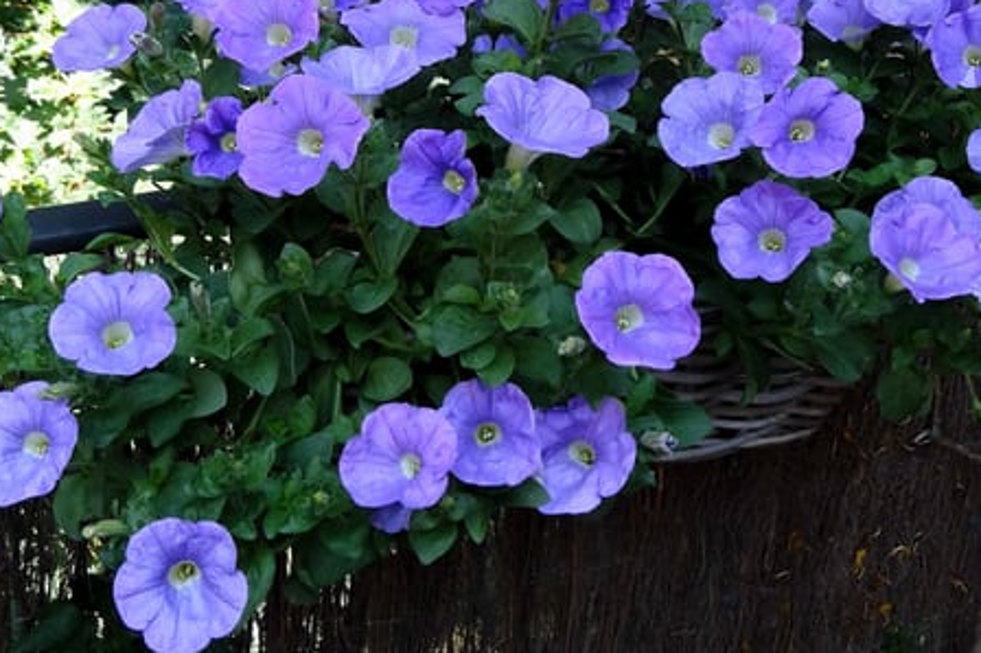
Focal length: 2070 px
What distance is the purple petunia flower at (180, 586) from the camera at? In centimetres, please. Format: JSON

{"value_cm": 103.7}

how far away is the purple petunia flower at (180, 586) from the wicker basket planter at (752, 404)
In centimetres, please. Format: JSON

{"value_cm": 34.5}

